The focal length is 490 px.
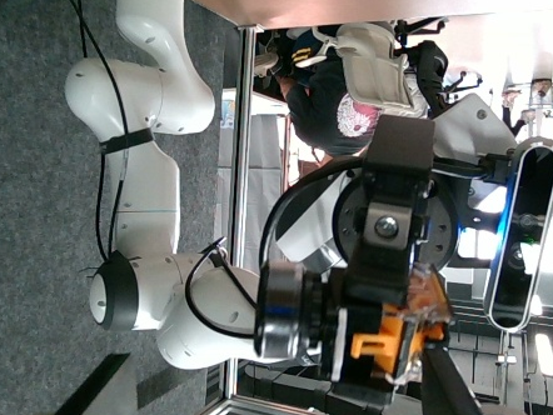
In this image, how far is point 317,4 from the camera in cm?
128.2

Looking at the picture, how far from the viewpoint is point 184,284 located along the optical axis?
57.9cm

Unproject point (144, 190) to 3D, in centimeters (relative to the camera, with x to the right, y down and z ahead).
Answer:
(-18.4, -2.5, 69.7)

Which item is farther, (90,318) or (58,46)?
(90,318)

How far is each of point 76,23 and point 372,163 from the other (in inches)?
36.50

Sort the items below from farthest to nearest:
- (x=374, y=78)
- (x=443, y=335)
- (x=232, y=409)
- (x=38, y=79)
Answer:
(x=374, y=78), (x=232, y=409), (x=38, y=79), (x=443, y=335)

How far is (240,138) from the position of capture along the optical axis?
159.2 centimetres

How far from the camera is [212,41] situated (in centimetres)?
147.8

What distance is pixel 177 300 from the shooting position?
58.3 cm

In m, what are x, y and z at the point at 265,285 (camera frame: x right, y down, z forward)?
(-0.007, 0.053, 0.338)

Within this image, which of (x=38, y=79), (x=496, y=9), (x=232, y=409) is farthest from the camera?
(x=232, y=409)

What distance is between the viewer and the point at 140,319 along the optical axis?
59.0 cm

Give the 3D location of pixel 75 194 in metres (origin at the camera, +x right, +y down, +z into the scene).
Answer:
(-0.423, -0.029, 1.056)

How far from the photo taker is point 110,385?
139mm

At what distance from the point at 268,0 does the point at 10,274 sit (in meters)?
0.891

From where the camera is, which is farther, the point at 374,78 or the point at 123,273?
the point at 374,78

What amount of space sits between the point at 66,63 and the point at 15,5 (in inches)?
5.56

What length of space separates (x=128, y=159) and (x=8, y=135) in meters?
0.341

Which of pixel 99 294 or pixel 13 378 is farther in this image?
pixel 13 378

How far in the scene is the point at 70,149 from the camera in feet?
3.388

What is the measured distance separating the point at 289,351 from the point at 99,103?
528 millimetres

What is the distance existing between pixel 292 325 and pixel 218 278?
22.2 cm

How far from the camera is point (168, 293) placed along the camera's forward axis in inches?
23.36
